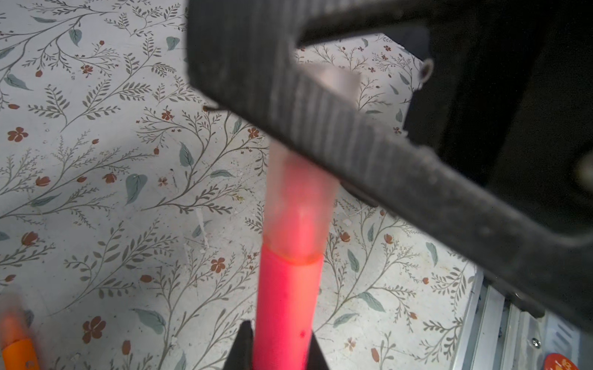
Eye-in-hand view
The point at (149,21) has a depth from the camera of 35.7 cm.
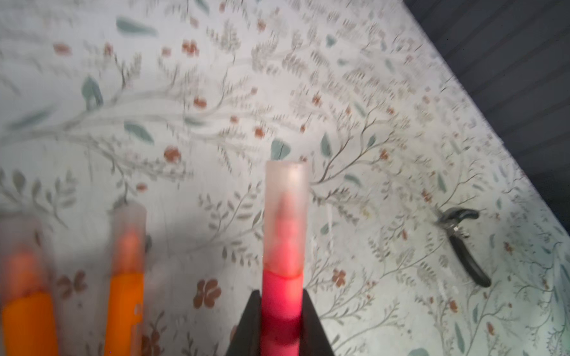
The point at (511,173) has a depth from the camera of 44.2 cm.
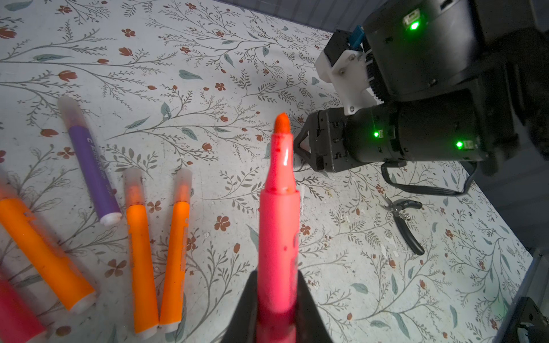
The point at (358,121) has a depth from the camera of 20.4 cm.
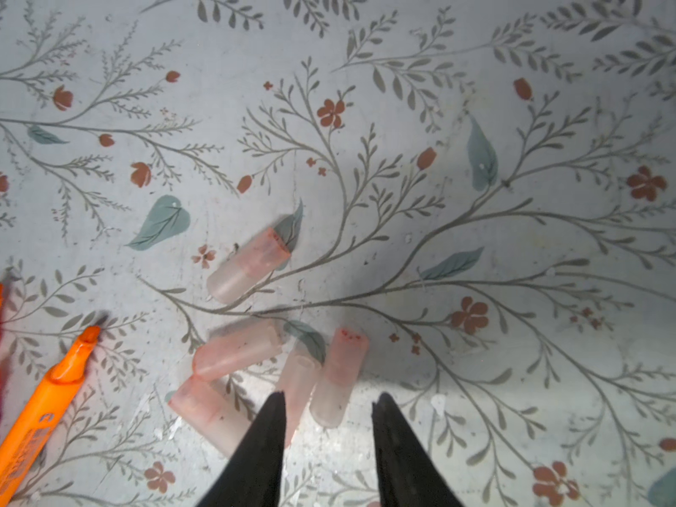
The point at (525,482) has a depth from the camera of 12.6 cm.
